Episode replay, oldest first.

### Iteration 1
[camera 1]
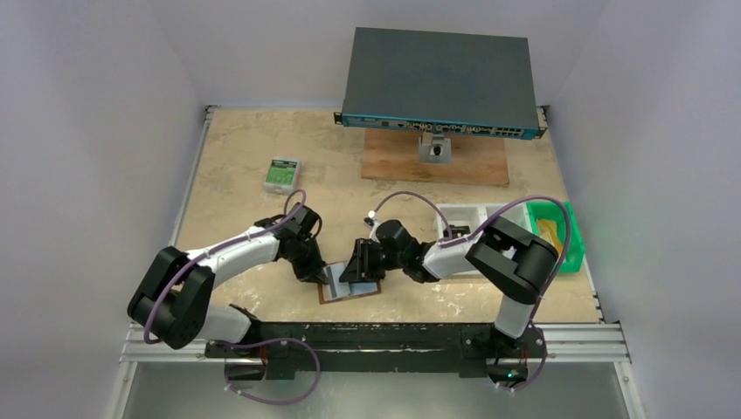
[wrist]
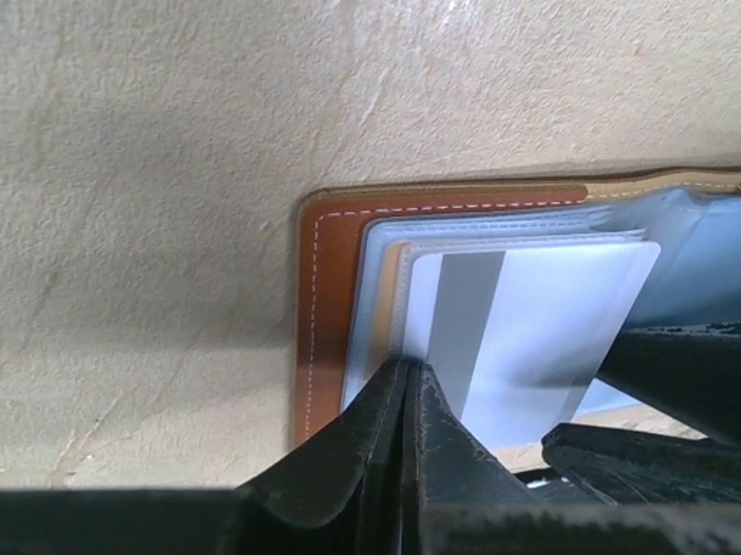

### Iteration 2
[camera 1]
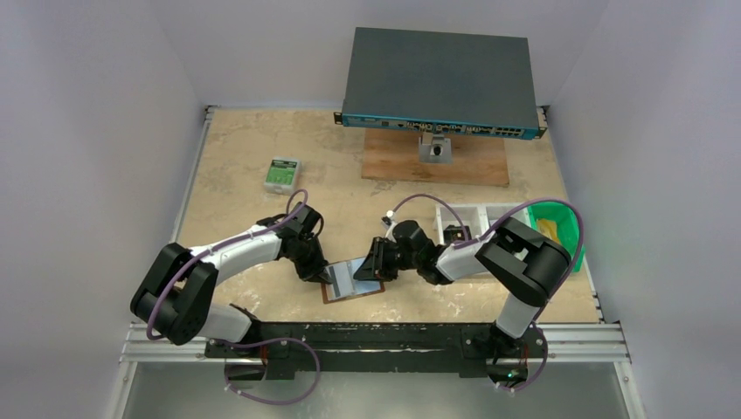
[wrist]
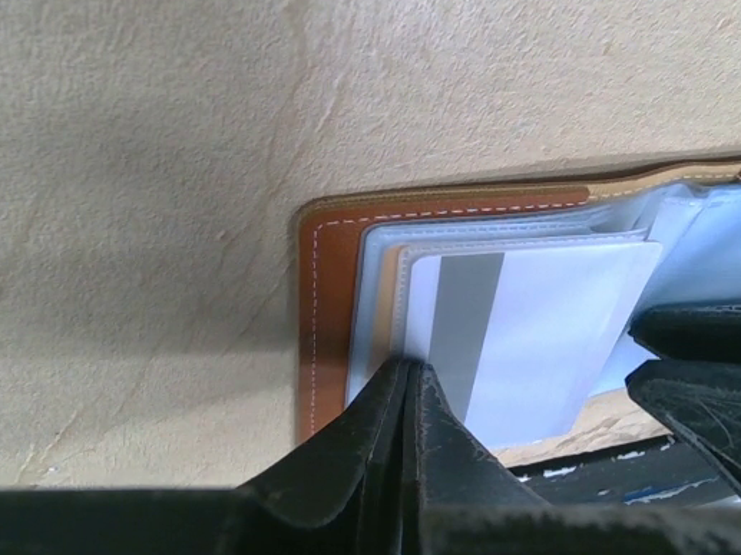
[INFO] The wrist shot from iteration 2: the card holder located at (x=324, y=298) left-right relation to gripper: left
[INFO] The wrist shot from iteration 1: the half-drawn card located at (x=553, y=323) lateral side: right
